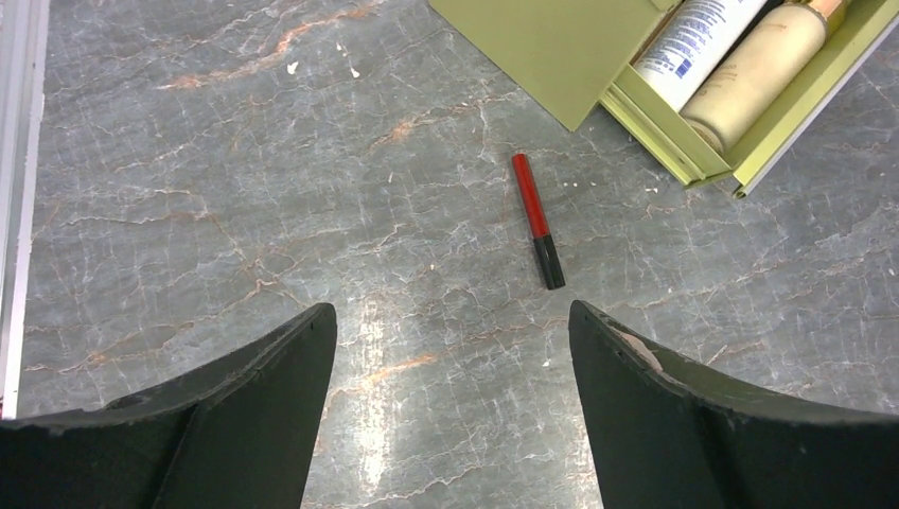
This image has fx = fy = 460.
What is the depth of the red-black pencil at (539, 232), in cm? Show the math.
Real size ≈ 9.9 cm
Edge pixels: (515, 155), (557, 288)
Size in the image = √((557 − 515)² + (288 − 155)²) = 139 px
Depth = focal length × real size ÷ size in the image = 460 × 9.9 ÷ 139 = 32.8 cm
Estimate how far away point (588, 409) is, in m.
0.128
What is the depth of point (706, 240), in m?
0.338
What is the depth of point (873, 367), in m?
0.331
